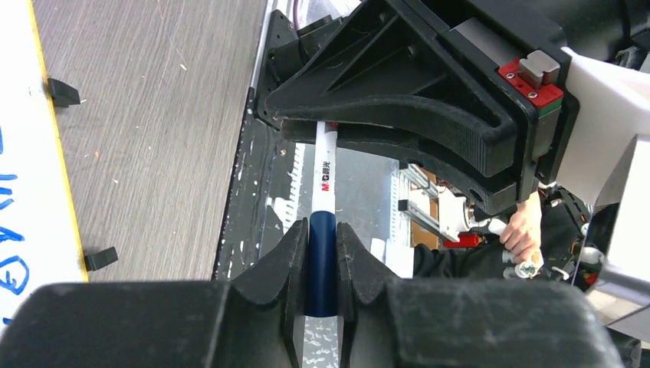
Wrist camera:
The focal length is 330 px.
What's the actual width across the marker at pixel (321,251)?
Roughly 1.0 centimeters

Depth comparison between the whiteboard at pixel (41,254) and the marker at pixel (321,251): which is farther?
The whiteboard

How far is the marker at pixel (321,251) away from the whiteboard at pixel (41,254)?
Roughly 20.1 centimeters

